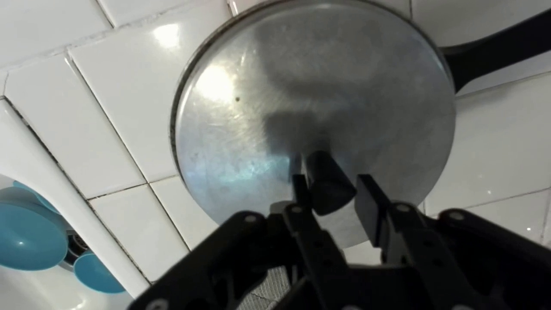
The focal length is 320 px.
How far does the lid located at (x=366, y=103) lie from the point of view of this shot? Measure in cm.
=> 15.5 centimetres
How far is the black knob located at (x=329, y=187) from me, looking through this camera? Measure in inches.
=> 5.7 inches
